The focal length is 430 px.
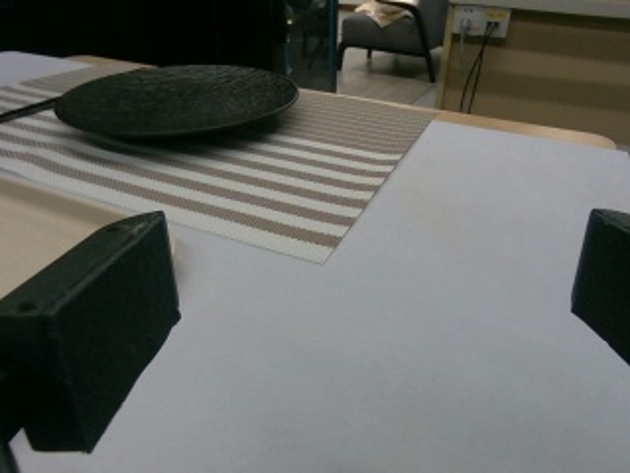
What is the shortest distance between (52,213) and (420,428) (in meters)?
0.237

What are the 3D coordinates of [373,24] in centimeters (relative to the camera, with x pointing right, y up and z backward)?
(37.1, 134.3, -268.4)

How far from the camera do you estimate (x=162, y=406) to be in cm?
15.6

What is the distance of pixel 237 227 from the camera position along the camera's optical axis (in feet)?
0.824

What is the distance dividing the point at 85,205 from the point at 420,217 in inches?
8.03

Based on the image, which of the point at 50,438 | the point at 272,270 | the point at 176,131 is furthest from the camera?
the point at 176,131

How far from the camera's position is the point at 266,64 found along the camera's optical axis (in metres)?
1.604

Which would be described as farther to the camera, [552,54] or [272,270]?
[552,54]

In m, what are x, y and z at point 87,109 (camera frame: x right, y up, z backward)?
(-0.196, 0.110, -0.383)

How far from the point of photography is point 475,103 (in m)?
1.451

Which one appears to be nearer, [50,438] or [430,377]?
[50,438]

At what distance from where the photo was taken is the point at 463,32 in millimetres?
1370

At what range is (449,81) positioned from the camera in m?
1.460

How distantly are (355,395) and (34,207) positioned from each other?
0.746ft

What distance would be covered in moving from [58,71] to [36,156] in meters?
0.288

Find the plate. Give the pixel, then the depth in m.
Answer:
(174, 97), 0.426 m

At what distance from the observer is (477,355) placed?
17.0 cm

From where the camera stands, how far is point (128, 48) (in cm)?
117.3
